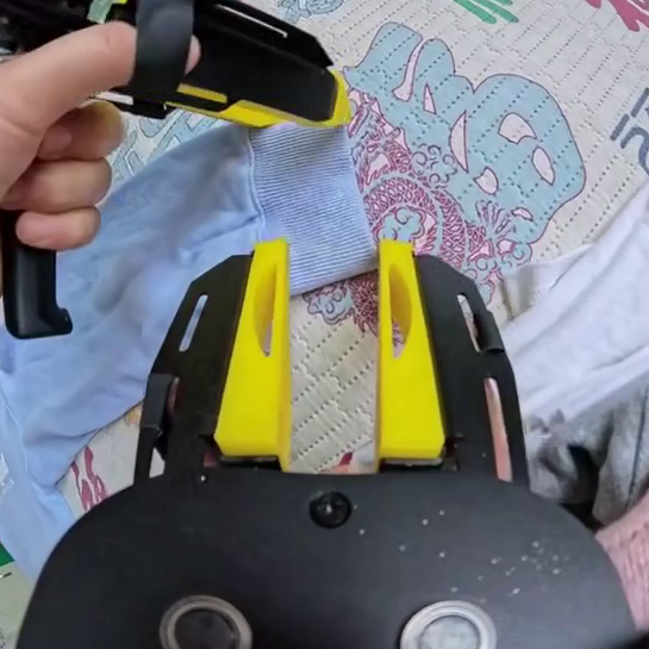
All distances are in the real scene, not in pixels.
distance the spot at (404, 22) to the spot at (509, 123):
143 millimetres
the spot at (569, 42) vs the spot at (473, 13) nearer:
the spot at (569, 42)
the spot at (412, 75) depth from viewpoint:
226 millimetres
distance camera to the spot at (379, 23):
228 millimetres
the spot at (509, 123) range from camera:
207 millimetres
